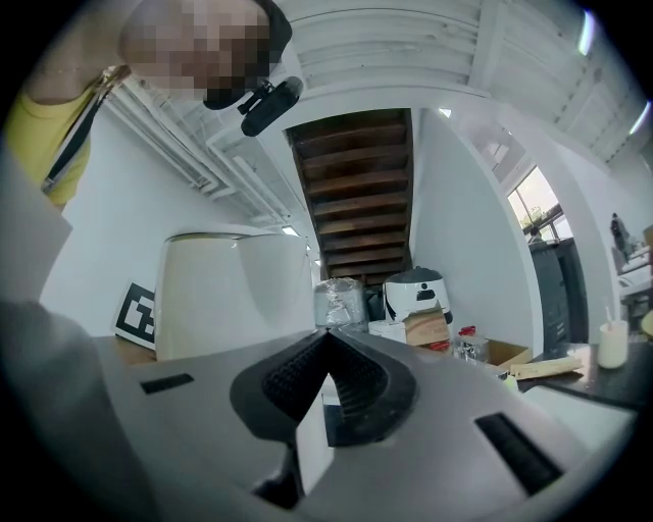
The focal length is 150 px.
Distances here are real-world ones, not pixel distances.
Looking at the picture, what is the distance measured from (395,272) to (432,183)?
1.481m

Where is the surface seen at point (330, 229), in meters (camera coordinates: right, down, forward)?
(0.021, -0.366, 2.029)

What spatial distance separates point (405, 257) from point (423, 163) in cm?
133.6

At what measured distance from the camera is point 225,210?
2102 millimetres

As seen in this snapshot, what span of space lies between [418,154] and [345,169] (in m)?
0.881

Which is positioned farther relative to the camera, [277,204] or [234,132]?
[277,204]

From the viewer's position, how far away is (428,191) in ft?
4.695

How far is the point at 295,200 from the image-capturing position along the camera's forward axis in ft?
8.156

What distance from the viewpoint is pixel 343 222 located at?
2.005 m

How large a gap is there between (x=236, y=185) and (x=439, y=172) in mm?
2319

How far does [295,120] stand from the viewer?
1110 millimetres

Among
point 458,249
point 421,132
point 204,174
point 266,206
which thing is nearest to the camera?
point 458,249

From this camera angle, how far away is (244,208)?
2472 millimetres

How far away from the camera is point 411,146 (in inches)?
49.63

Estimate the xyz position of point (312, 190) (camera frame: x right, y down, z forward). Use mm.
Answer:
(-185, -788, 1713)

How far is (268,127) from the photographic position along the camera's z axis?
114.5 centimetres

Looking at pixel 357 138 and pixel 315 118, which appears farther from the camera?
pixel 357 138
